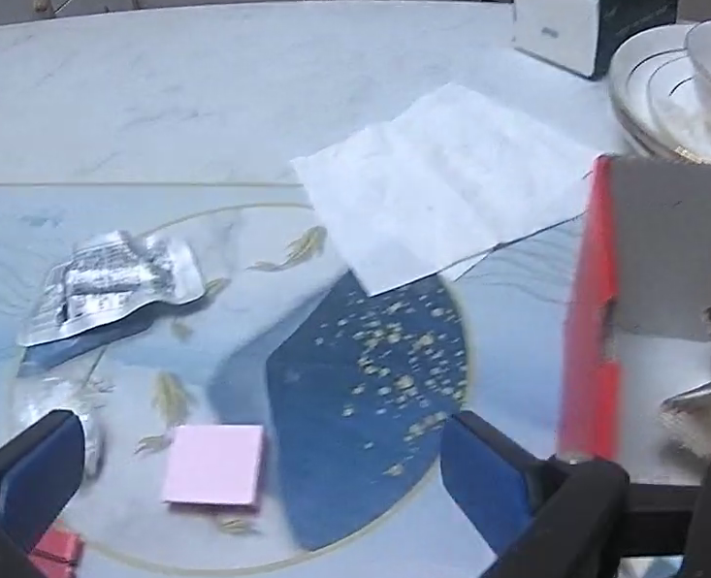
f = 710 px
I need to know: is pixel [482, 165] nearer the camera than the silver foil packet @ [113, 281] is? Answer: No.
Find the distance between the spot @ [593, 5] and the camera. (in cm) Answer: Roughly 49.6 cm.
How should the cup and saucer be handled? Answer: Grip them gently and keep them level, as they look breakable.
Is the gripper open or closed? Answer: The gripper is open.
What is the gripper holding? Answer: The gripper isn't holding anything.
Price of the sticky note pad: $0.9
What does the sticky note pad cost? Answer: The sticky note pad costs $0.9.
